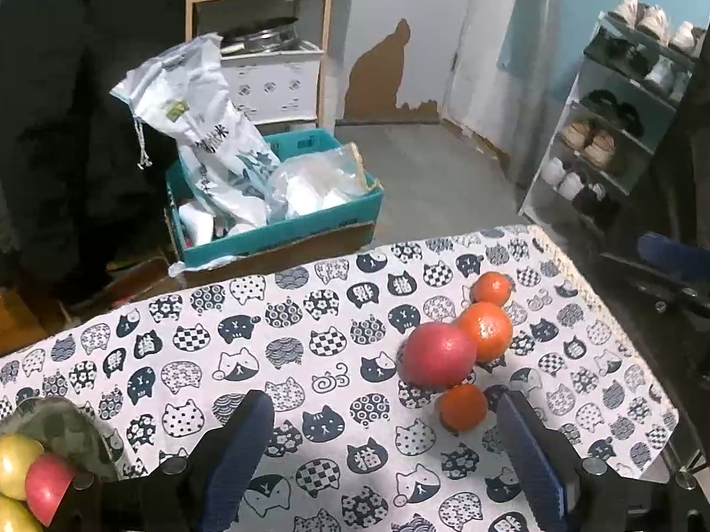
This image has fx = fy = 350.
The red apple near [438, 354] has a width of 3 inches.
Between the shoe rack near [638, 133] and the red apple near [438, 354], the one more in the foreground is the red apple.
